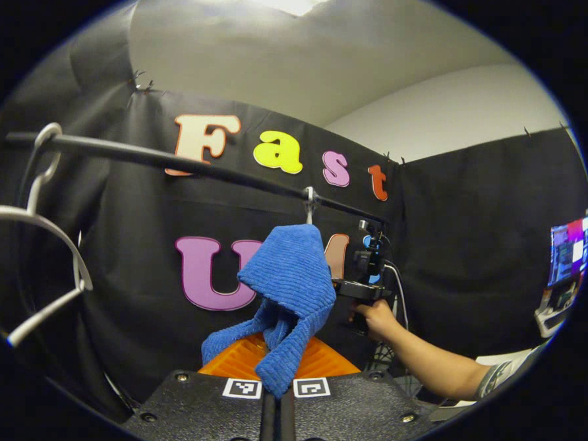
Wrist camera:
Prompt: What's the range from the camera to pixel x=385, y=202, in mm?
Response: The camera is 1193 mm from pixel x=385, y=202.

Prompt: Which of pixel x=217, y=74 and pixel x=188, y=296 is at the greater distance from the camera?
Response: My answer is pixel x=217, y=74.

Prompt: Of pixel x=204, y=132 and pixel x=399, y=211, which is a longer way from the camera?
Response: Probably pixel x=399, y=211.

